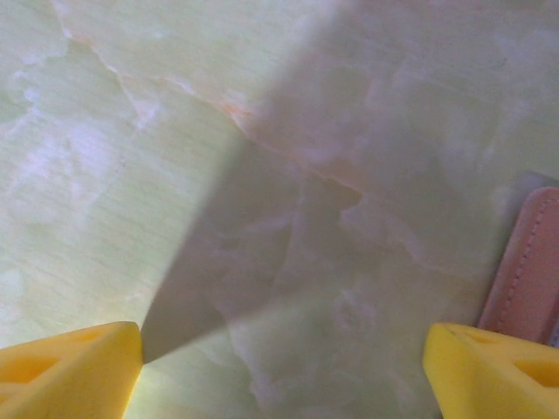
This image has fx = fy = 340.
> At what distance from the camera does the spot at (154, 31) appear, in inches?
~3.6 in
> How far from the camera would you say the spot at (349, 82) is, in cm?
~9.1 cm
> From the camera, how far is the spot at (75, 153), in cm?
~9.3 cm
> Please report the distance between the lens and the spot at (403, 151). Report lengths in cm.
~9.2 cm
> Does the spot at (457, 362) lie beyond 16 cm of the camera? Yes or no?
No
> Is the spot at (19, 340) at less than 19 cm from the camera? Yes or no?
Yes
